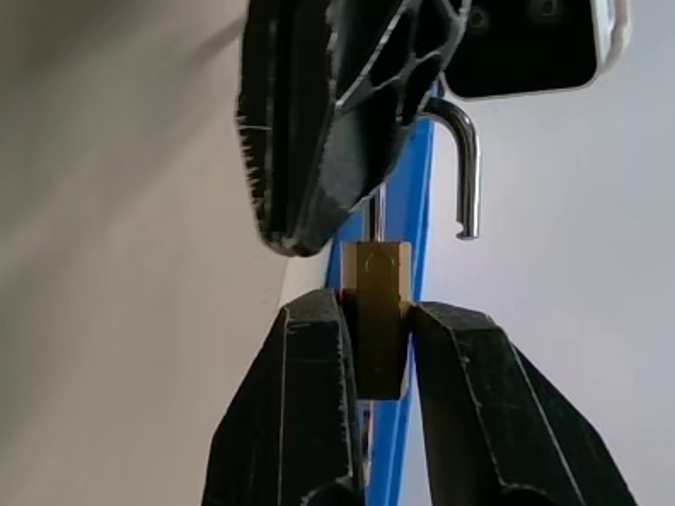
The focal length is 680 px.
Q: Would you say the brass padlock near (x=382, y=317) sits under 14 cm away from the camera? Return a boolean.
A: True
Q: Would you say the surface at (x=162, y=154) sits under 27 cm away from the camera? Return a boolean.
A: True
Q: Would you say the surface at (x=350, y=459) sits under 3 cm away from the camera? Return a boolean.
A: False
Q: Would you say the surface at (x=317, y=414) sits under 10 cm away from the camera? Return a boolean.
A: True
Q: Would you say the surface at (x=283, y=77) sits under 4.3 cm away from the camera? Return a boolean.
A: False
Q: Would you say the surface at (x=140, y=159) sits under 30 cm away from the camera? Return a boolean.
A: True
Q: The surface at (x=316, y=132): less than 5 cm from camera? Return a boolean.
A: False
Q: How far from the camera would you say the surface at (x=104, y=138) is?
A: 16.9 cm
